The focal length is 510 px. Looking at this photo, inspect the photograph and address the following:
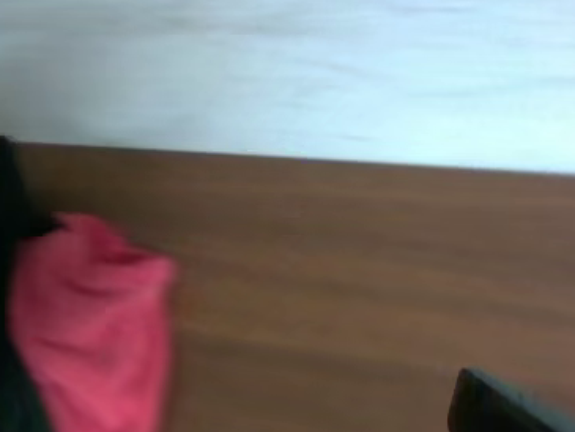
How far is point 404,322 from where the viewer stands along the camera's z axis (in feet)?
1.073

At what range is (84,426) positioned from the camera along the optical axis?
260mm

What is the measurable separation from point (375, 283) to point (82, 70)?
0.817ft

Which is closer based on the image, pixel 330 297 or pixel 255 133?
pixel 330 297

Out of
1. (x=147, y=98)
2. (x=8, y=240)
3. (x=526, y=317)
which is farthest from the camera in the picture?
(x=147, y=98)

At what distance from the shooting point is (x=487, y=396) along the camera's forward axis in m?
0.090

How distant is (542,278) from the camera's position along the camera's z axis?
1.116 ft

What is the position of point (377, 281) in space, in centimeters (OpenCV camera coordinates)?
(5.6, 4.2, 34.2)

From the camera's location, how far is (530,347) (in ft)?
1.038

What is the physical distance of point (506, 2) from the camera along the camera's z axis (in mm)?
276

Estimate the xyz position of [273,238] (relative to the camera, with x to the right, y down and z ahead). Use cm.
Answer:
(-1.1, 1.6, 36.3)

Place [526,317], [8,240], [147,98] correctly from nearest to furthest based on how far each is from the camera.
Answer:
[8,240] < [526,317] < [147,98]

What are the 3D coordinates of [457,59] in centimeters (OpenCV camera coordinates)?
(9.5, -8.9, 30.8)

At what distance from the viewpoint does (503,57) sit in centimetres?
30.3

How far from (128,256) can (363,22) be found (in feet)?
0.656

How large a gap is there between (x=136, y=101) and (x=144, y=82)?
0.88 inches

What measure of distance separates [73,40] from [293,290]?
0.222 metres

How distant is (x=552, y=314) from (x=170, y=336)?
9.01 inches

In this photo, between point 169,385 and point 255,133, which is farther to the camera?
point 255,133

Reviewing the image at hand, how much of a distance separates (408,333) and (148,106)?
0.778 feet

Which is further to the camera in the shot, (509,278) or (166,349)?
(509,278)

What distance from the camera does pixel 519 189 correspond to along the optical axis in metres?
0.375

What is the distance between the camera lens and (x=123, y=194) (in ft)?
1.278
